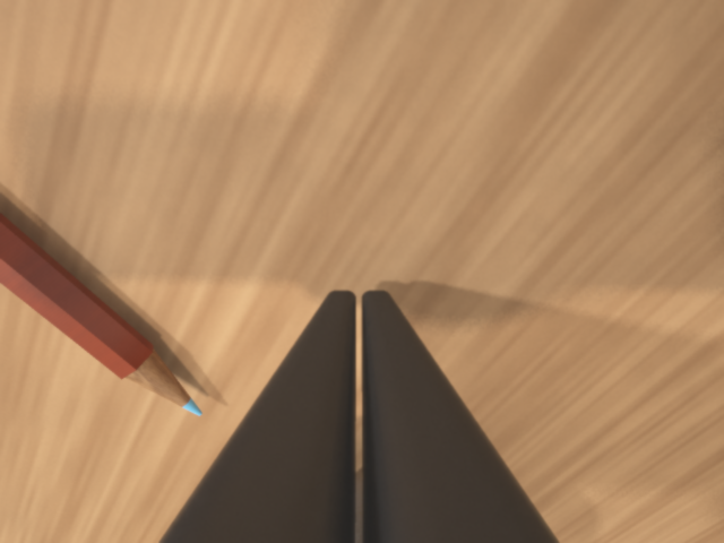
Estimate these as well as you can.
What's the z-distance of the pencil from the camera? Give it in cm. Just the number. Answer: 10.0
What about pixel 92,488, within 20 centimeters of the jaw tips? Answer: yep
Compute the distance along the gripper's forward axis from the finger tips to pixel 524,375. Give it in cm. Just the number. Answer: 0.7
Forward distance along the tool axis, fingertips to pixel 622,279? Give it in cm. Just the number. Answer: 0.8
